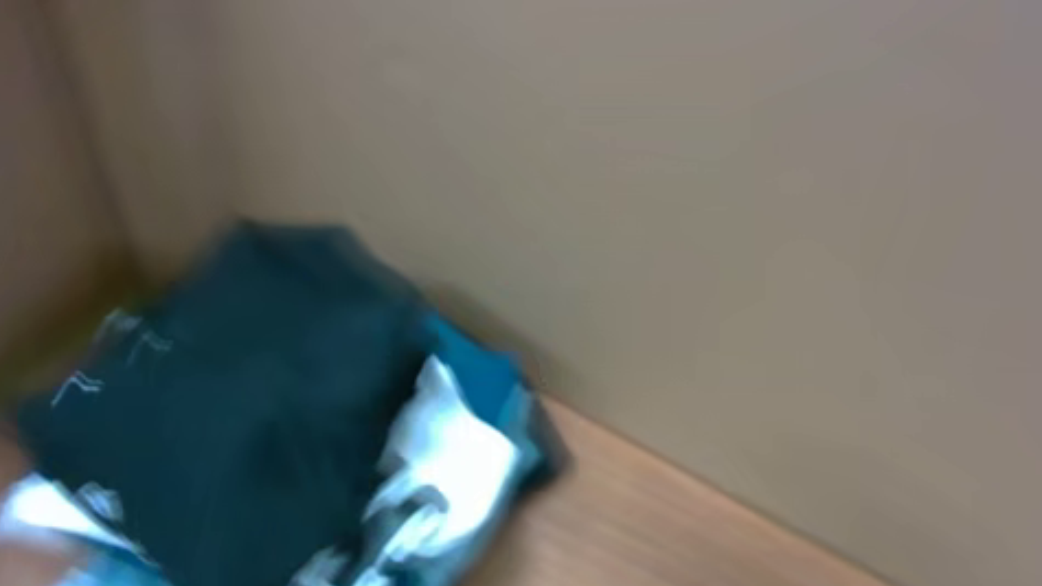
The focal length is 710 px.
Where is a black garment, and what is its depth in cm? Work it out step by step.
Location: (220, 420)
Edge pixels: (124, 533), (413, 290)
Apparent size = sqrt((413 - 124)**2 + (533 - 290)**2) = 378 px
Actual size ~ 19.0 cm
Distance = focal length * actual size / apparent size = 710 * 19.0 / 378 = 35.7 cm
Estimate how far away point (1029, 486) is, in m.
0.467
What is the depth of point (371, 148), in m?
0.544
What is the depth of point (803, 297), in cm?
45.2
